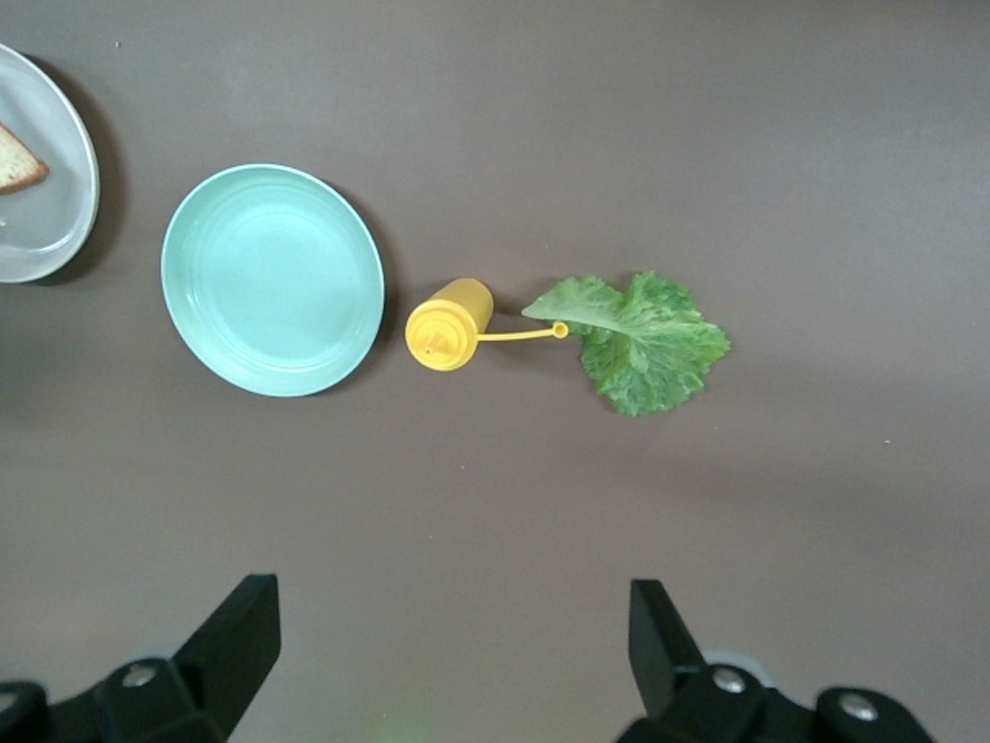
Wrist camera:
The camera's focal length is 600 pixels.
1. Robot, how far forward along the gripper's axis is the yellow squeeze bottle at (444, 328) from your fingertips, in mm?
224
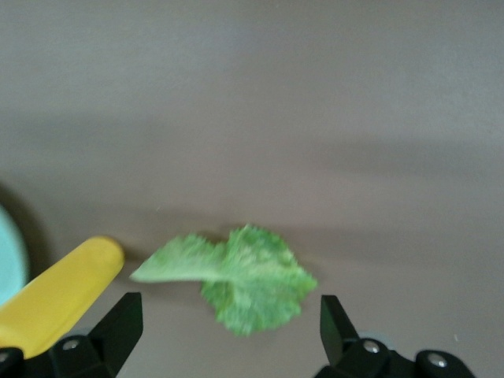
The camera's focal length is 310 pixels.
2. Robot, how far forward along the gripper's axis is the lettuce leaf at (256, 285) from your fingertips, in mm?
132
